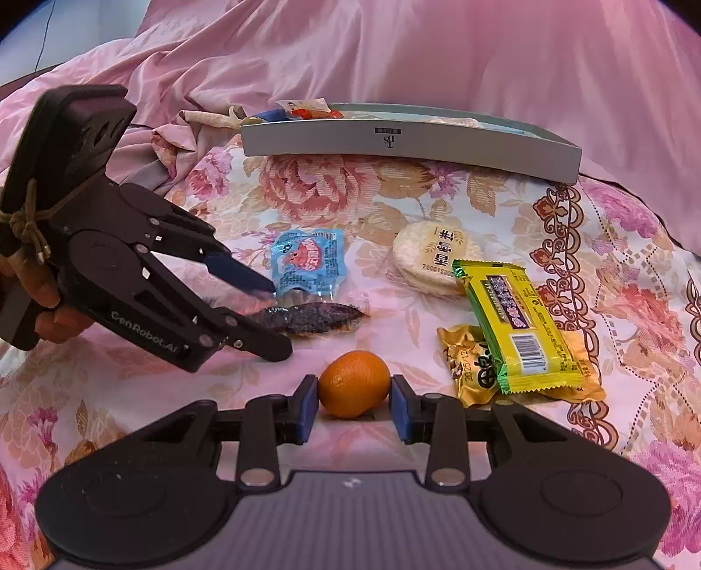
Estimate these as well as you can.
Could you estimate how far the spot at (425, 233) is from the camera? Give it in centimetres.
25.1 cm
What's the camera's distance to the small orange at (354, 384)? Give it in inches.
5.0 in
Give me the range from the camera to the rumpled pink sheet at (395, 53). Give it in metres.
0.393 m
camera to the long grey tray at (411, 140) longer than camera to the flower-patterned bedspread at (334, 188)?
no
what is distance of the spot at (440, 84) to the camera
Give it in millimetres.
414 mm
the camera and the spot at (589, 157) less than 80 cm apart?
yes
